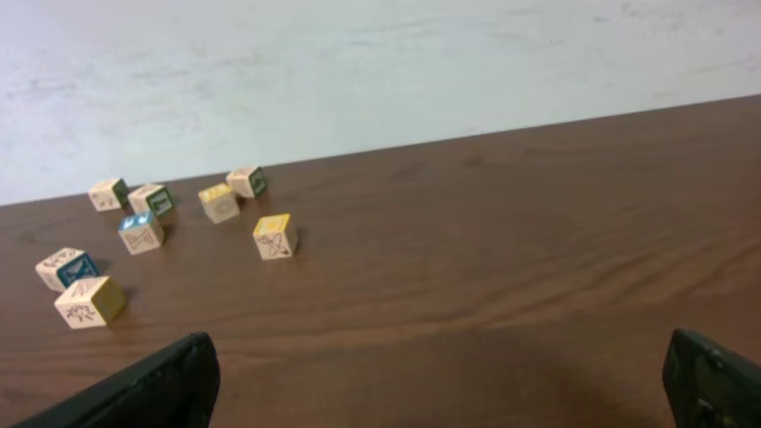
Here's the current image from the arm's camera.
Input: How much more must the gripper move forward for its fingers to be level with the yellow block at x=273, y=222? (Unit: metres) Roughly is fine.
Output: 0.31
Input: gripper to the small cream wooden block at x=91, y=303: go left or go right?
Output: left
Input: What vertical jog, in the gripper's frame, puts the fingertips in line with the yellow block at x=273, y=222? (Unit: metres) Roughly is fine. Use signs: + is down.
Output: 0.12
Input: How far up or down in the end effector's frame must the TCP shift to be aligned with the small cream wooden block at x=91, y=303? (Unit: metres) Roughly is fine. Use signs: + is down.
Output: 0.15
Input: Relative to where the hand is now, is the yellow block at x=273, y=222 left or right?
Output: left
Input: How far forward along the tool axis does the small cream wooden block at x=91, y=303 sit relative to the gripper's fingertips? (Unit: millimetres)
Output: 221
